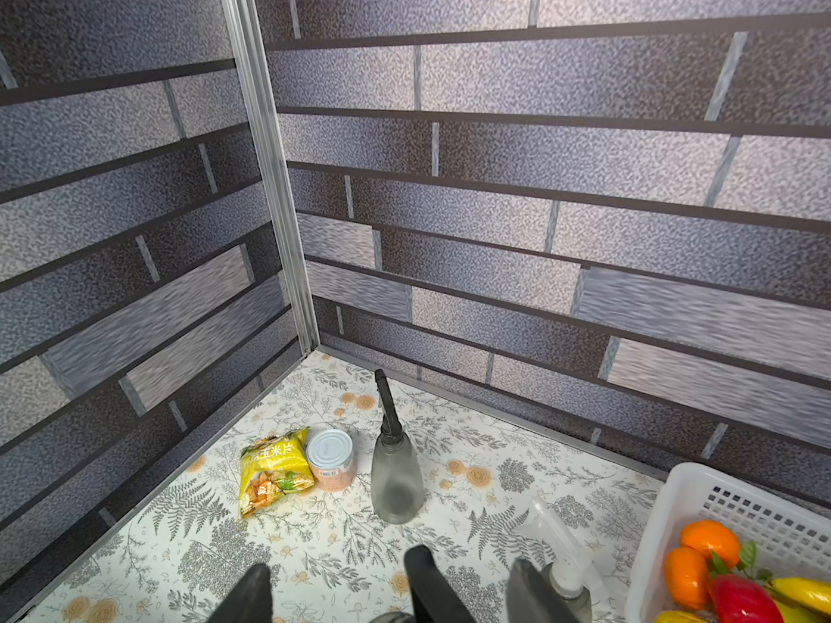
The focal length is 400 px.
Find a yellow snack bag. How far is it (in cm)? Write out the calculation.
Position in the image: (274, 465)
Opposite edges: (260, 440), (284, 493)
Span in the image = sqrt((284 - 260)**2 + (493 - 440)**2) = 58 px
Physical span ~ 9.4 cm
Depth = focal length * physical span / span in the image = 400 * 9.4 / 58 = 64.8 cm
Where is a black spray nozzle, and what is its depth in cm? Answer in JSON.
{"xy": [389, 428], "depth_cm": 52.6}
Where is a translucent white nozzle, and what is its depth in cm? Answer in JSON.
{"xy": [572, 572], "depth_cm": 38.0}
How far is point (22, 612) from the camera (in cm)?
57.8
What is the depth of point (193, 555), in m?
0.59
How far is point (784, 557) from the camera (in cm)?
50.3
